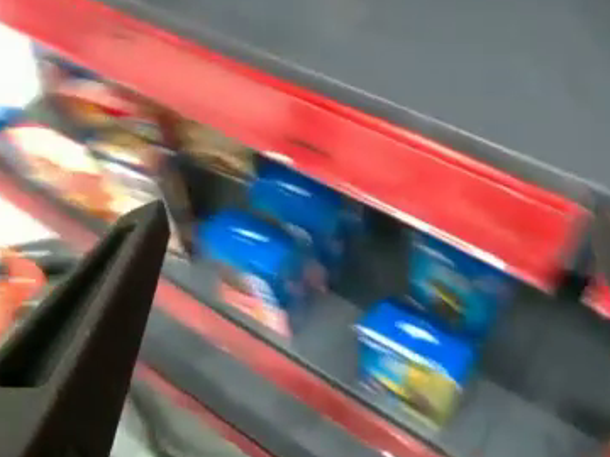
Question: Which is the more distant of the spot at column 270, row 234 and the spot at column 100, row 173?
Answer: spot at column 100, row 173

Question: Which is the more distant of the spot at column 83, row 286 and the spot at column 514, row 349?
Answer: spot at column 514, row 349

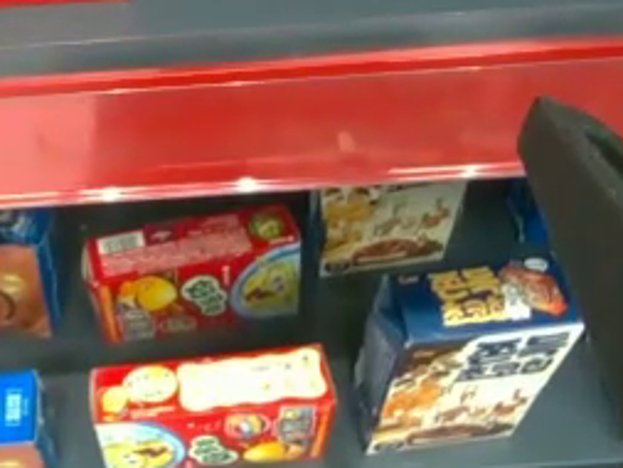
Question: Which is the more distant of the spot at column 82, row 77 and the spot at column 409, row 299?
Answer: spot at column 409, row 299

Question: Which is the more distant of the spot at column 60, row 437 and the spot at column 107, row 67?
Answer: spot at column 60, row 437

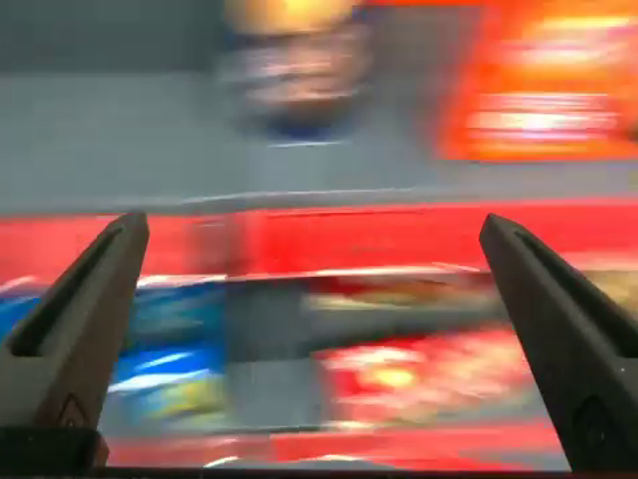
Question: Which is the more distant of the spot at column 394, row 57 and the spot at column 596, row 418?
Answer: spot at column 394, row 57

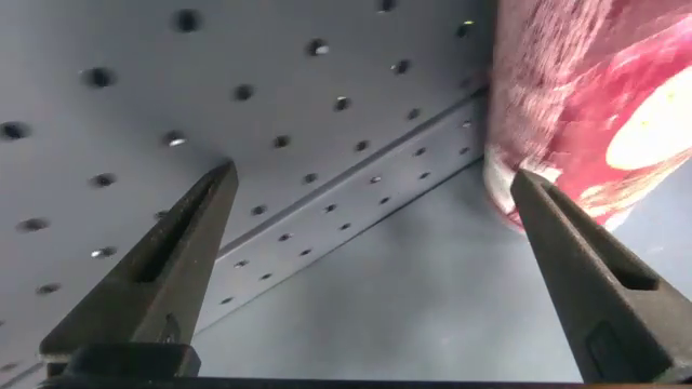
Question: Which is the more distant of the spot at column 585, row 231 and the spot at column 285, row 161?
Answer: spot at column 285, row 161

